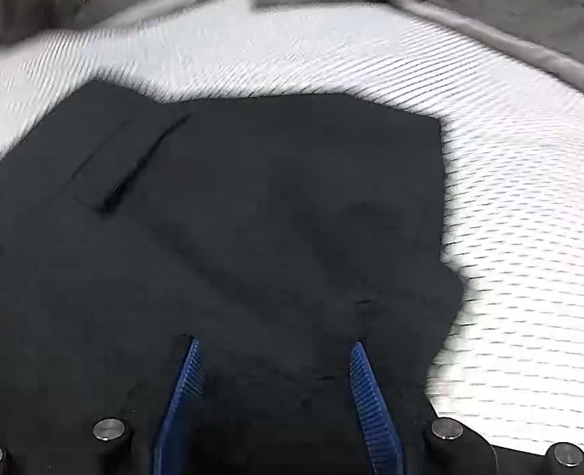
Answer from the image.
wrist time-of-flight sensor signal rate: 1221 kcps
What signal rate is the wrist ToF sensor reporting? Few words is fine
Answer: 1221 kcps
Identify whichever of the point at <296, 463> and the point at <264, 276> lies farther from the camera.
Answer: the point at <264, 276>
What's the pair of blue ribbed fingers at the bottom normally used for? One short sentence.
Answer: They're used to grip and pick things up.
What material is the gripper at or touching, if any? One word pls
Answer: Fabric
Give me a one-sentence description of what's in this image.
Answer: A piece of black fabric is spread over a white textured surface, with two blue ribbed gripper fingers at the bottom edge.
